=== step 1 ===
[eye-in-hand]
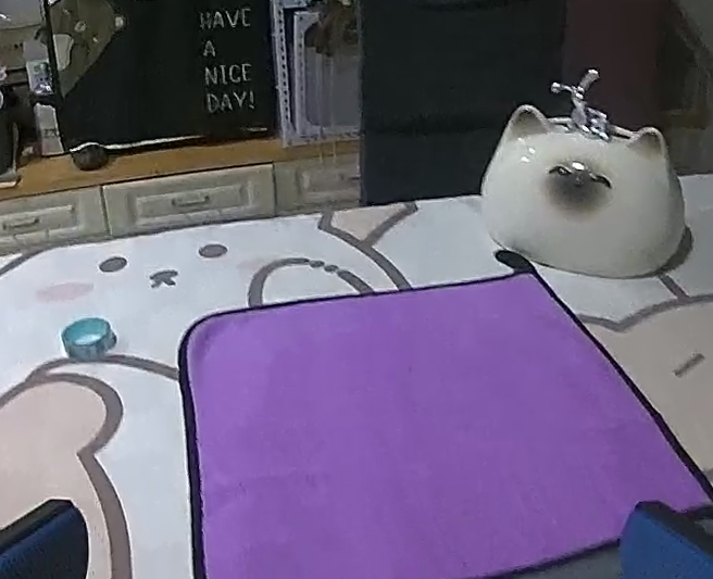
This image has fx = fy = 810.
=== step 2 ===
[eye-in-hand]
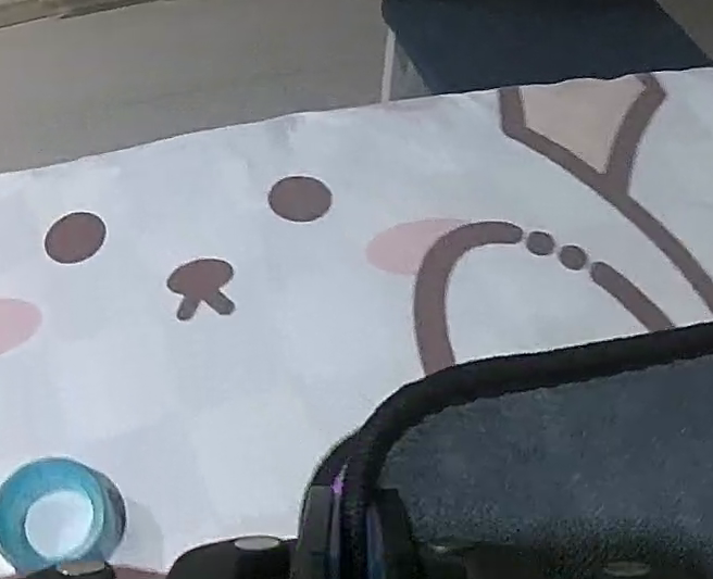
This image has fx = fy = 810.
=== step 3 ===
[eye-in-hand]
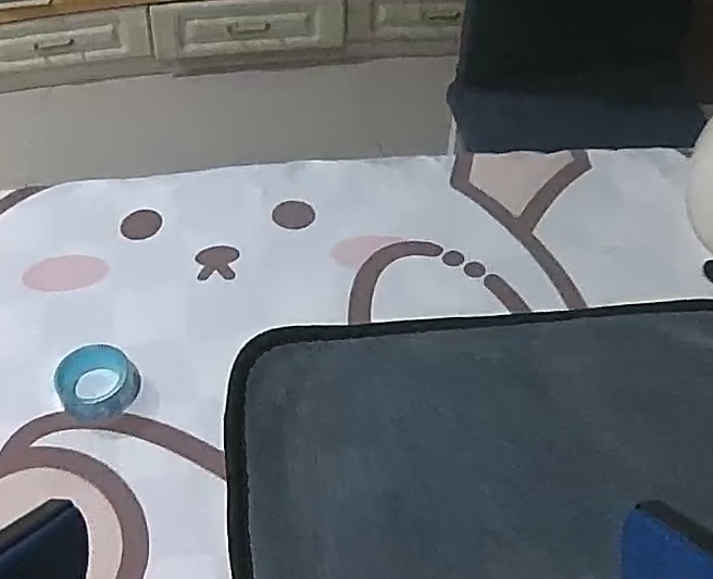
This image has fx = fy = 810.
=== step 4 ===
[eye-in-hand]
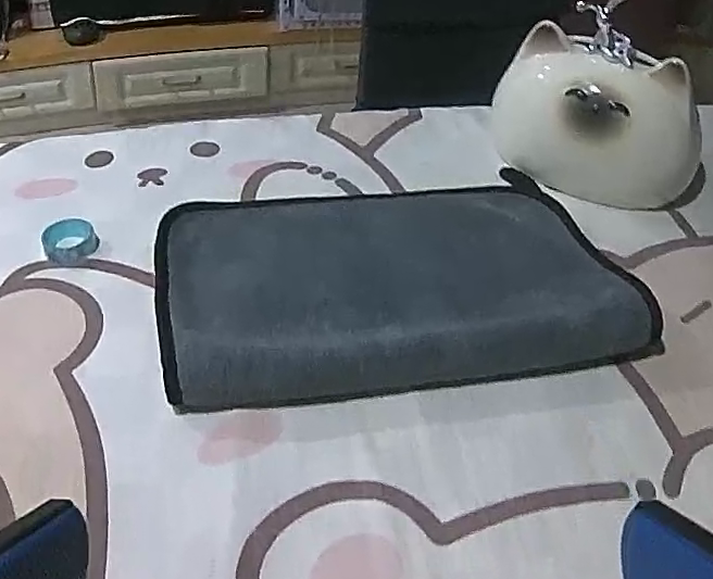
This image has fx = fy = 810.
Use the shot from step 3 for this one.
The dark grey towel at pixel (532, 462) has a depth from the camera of 34.3 cm.
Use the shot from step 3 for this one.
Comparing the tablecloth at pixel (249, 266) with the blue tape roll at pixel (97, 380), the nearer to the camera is the blue tape roll.
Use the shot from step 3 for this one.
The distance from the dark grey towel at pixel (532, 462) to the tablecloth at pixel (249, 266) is 18.7 cm.
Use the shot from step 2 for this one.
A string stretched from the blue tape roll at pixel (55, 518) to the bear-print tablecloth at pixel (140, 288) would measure 9.5 cm.
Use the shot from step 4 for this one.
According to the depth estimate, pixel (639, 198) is 61.9 cm from the camera.
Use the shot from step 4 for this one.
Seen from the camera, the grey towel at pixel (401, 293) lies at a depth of 51.4 cm.
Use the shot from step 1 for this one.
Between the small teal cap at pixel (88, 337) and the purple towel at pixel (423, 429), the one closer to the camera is the purple towel.
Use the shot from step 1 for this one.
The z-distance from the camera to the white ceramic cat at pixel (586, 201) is 63.6 cm.
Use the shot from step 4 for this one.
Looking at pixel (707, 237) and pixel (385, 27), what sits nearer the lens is pixel (707, 237).
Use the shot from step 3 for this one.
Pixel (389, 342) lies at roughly 39.3 cm from the camera.
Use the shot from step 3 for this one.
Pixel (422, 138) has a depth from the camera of 184.9 cm.
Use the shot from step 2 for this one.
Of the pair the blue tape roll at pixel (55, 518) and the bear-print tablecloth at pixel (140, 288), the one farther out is the bear-print tablecloth.
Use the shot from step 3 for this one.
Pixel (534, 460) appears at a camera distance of 34.5 cm.
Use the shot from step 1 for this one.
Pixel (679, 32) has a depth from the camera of 233.6 cm.
